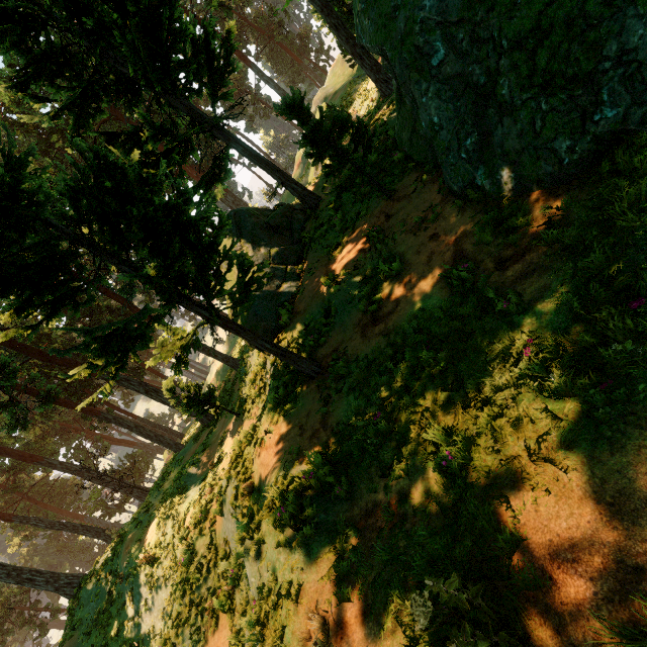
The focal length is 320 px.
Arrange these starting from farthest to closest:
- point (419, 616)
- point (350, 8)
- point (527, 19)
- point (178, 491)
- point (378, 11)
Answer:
point (350, 8) → point (178, 491) → point (378, 11) → point (527, 19) → point (419, 616)

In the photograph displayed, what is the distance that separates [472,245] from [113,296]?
2117 cm

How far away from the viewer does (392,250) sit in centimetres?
778

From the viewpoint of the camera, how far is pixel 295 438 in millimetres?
7266

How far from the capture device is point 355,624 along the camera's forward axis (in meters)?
3.66

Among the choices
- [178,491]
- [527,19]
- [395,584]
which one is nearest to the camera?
[395,584]

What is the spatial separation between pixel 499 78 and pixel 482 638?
6.79m

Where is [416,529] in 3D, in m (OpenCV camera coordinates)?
(1.05, 2.34, 3.68)

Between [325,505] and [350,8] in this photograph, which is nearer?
[325,505]

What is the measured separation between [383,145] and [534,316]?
9132mm

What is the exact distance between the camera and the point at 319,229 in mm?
11242

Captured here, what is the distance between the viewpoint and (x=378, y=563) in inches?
154

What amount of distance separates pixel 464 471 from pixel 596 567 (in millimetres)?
1328

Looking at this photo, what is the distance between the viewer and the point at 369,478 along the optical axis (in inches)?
193

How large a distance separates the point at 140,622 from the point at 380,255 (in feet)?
58.4

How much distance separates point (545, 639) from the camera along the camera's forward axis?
7.77ft

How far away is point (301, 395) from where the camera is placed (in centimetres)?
819

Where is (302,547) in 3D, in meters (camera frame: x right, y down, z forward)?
(-0.30, 3.23, 4.66)

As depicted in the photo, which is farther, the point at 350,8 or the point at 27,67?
the point at 350,8

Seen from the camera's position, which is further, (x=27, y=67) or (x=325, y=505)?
(x=27, y=67)

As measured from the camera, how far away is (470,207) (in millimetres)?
6117

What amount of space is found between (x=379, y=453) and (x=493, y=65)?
6318mm

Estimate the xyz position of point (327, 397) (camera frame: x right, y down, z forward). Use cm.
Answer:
(8, 168, 732)
